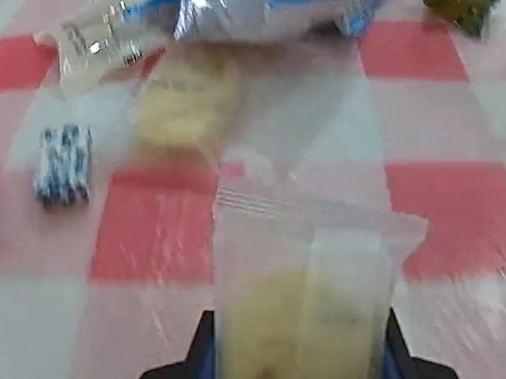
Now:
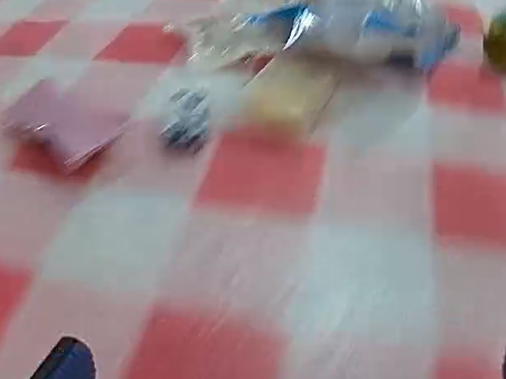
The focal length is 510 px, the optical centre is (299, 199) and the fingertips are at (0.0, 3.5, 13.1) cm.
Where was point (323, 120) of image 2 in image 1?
[236, 129]
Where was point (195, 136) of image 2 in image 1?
[75, 185]
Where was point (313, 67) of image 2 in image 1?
[213, 60]
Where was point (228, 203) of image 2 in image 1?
[126, 270]
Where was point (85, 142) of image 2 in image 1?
out of view
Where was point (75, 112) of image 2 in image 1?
out of view
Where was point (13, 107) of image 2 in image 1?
out of view
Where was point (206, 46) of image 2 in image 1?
[83, 54]
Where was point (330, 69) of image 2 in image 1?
[236, 60]
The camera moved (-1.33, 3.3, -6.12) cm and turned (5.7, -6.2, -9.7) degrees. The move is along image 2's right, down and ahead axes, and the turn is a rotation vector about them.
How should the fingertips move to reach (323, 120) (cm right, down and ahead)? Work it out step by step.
Same point in image 1: (236, 129)
Lens distortion: small
Without the rotation = (236, 129) rotated by (-5.7, 6.2, 9.7) degrees = (300, 175)
Disparity in y = 175 - 120 = 55 px
Pixels from centre = 175 - 199 = -24 px
Depth = (focal length * move down - pixels from centre * move ahead) / disparity = (510 * 3.3 - (-24) * (-6.12)) / 55 = (1683 - 146.88) / 55 = 1536.12 / 55 = 27.9 cm
Right of the camera = (x - centre x) * depth / focal length = (323 - 299) * 27.9 / 510 = 1.3 cm
Down from the camera = (y - centre y) * depth / focal length = (120 - 199) * 27.9 / 510 = -4.3 cm
From the fingertips = (right, down, depth) - fingertips = (1.3, -4.3, 27.9) - (0.0, 3.5, 13.1) = (1.3, -7.8, 14.8) cm
If I closed now, would that point be between the fingertips? no
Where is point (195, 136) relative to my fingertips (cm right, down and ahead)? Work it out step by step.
Same point in image 1: (75, 185)
Lens distortion: large, but it has little effect on this depth
Without the rotation = (75, 185) rotated by (-5.7, 6.2, 9.7) degrees = (139, 204)
Disparity in y = 204 - 136 = 68 px
Pixels from centre = 204 - 199 = 5 px
Depth = (focal length * move down - pixels from centre * move ahead) / disparity = (510 * 3.3 - 5 * (-6.12)) / 68 = (1683 - (-30.6)) / 68 = 1713.6 / 68 = 25.2 cm
Right of the camera = (x - centre x) * depth / focal length = (195 - 299) * 25.2 / 510 = -5.1 cm
Down from the camera = (y - centre y) * depth / focal length = (136 - 199) * 25.2 / 510 = -3.1 cm
From the fingertips = (right, down, depth) - fingertips = (-5.1, -3.1, 25.2) - (0.0, 3.5, 13.1) = (-5.1, -6.6, 12.1) cm
If I closed now, would that point be between the fingertips? no
